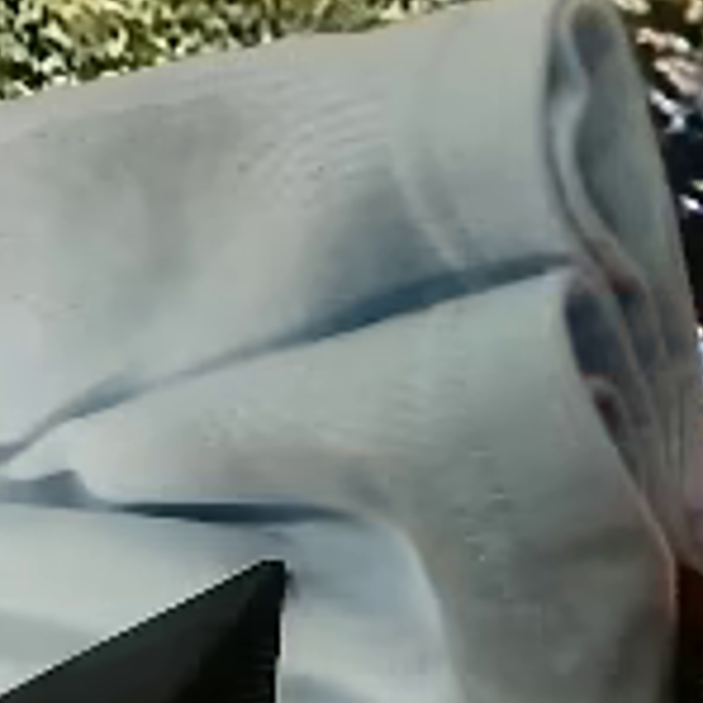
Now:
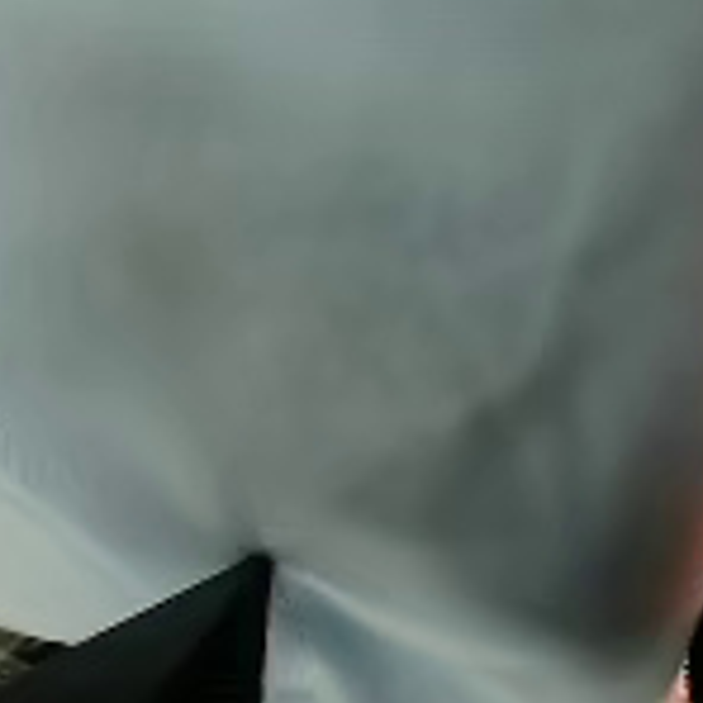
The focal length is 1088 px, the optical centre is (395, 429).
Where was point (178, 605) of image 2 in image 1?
on the gripper
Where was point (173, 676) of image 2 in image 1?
on the gripper
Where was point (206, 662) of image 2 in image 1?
on the gripper
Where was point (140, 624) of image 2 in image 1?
on the gripper
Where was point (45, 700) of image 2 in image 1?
on the gripper
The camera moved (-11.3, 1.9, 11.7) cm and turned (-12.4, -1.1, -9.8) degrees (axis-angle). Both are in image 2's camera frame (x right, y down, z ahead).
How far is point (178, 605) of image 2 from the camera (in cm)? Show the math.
Match in image 1: it moves with the camera, so can't triangulate
Depth ≈ 14.6 cm
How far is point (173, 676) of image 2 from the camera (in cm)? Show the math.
Match in image 1: it moves with the camera, so can't triangulate
Depth ≈ 13.0 cm
